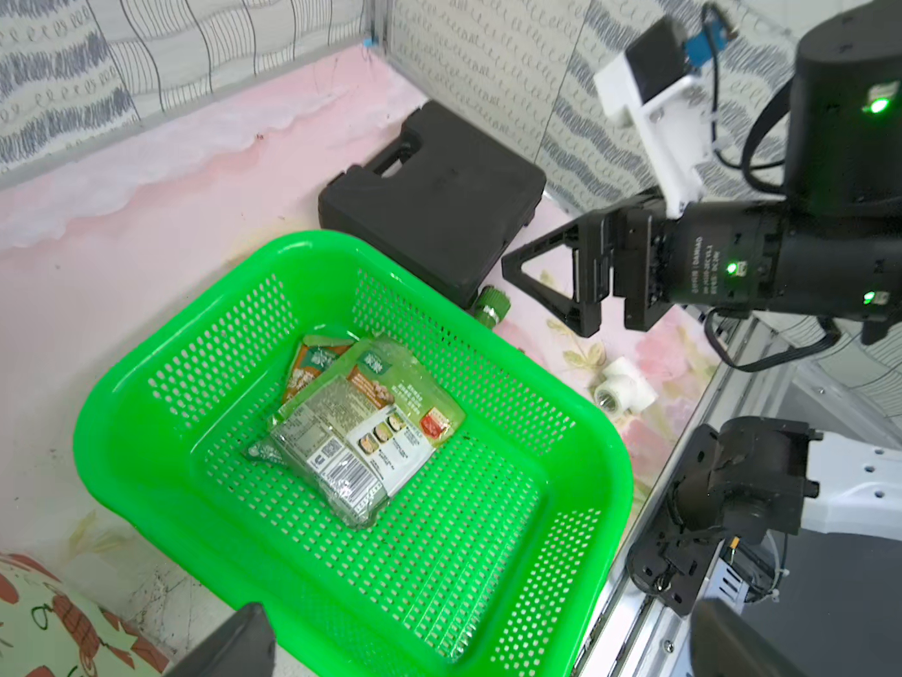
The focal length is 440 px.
L/R offset to the condiment packets from the tips (centimetres)? A rough figure will do.
=> 12 centimetres to the left.
from the fingertips, is the white pipe fitting under 20 centimetres away
True or false?
=> False.
The condiment packets: how far in front of the fingers, along the direction the hand points (centimetres)? A rough figure will do.
=> 27 centimetres.
